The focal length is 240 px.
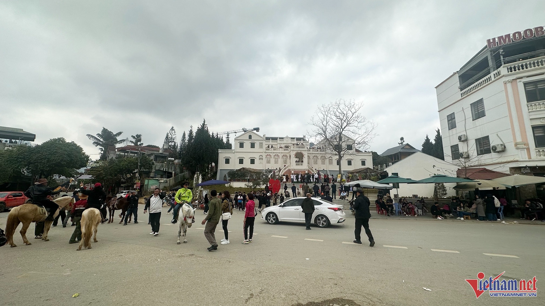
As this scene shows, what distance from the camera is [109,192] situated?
129 ft

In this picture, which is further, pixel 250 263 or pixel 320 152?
pixel 320 152

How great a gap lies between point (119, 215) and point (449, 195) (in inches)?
1023

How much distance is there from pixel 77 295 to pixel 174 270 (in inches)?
59.9

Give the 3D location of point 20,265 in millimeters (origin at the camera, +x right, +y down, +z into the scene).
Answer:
(-5341, 2386, 5012)

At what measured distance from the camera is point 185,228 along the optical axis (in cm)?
760

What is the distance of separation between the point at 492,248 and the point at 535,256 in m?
0.89

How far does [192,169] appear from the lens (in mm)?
47844

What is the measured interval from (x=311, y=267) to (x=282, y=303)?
1.79m

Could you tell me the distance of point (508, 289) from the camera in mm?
4137

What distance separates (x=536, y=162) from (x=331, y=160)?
113 feet

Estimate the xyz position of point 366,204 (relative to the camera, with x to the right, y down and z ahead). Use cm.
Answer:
(296, 162, 741)

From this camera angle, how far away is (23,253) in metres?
5.89

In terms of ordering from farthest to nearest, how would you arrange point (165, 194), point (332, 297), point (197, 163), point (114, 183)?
point (197, 163)
point (114, 183)
point (165, 194)
point (332, 297)

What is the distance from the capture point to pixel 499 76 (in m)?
18.1

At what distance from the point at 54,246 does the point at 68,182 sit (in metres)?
4.52

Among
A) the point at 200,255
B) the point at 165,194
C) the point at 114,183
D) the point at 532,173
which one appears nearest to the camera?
the point at 200,255

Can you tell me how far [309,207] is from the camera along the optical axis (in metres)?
10.5

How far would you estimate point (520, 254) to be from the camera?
647 cm

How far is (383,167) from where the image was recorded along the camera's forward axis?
43.1 meters

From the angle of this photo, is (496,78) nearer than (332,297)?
No

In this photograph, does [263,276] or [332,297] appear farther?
[263,276]

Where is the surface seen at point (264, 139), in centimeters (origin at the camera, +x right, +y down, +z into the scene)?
(-159, -279, 5000)
